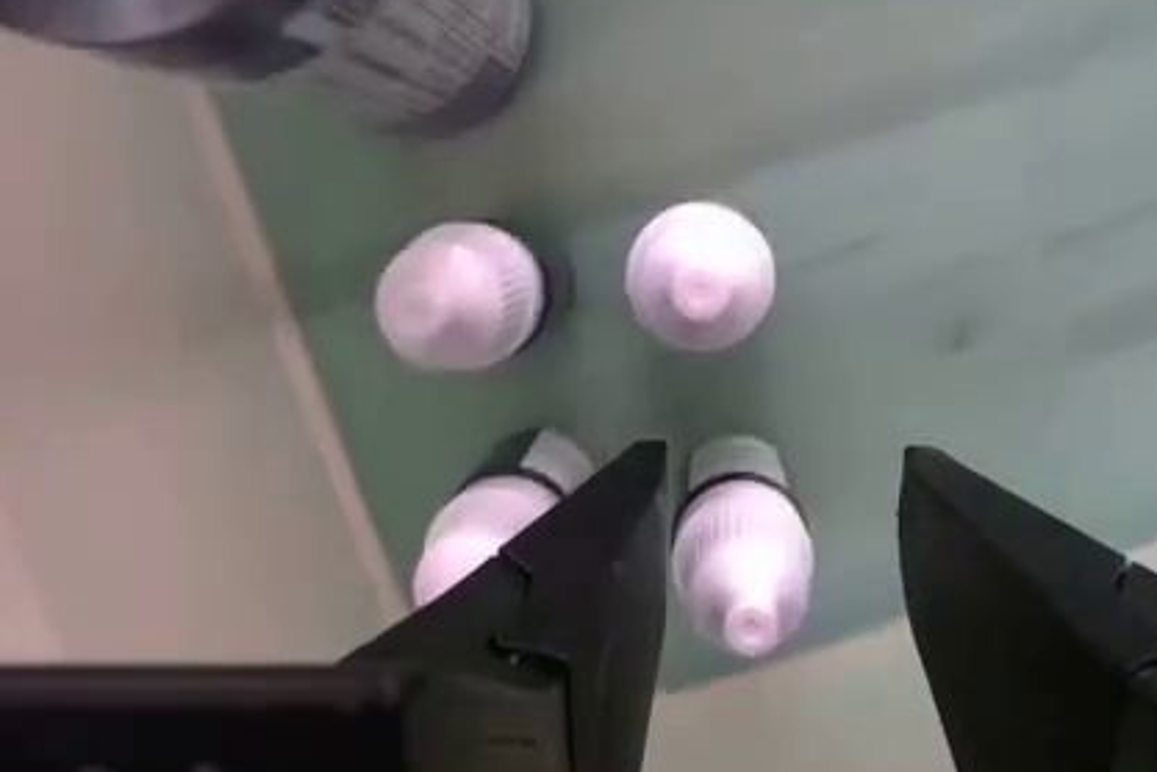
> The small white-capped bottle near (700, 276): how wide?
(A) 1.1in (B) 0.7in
B
